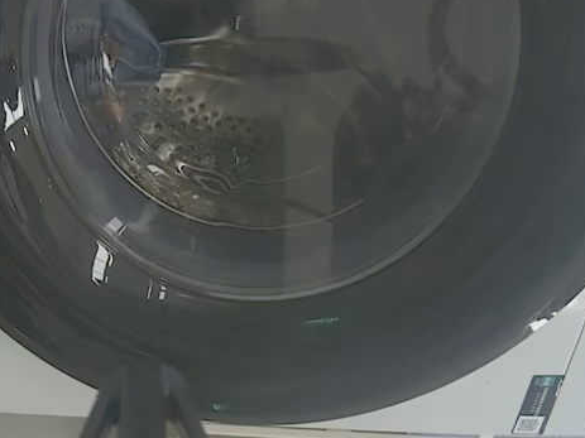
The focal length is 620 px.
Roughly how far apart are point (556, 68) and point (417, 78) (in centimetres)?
7.4

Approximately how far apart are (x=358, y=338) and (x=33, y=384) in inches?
10.78

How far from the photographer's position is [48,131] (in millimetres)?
398

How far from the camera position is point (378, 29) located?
400 millimetres

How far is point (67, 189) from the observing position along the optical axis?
16.05 inches

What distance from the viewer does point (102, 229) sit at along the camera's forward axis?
419 millimetres

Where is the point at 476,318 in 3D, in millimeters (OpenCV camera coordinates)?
(113, 64, 415)

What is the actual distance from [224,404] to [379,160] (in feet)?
0.635

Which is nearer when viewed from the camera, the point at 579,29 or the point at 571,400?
the point at 579,29

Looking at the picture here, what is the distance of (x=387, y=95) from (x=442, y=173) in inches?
2.33

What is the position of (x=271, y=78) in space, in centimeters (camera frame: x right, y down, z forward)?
(-1.5, -9.0, 41.5)

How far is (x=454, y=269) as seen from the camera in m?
0.414

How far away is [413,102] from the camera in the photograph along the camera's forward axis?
409 mm

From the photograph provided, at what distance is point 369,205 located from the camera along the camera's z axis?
42.9 centimetres

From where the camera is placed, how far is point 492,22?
15.03 inches

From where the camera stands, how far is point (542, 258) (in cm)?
39.7

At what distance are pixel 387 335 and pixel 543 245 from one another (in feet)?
0.347

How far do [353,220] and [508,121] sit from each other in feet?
0.352

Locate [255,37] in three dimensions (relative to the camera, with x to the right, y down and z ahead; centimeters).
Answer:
(-2.4, -11.4, 40.5)
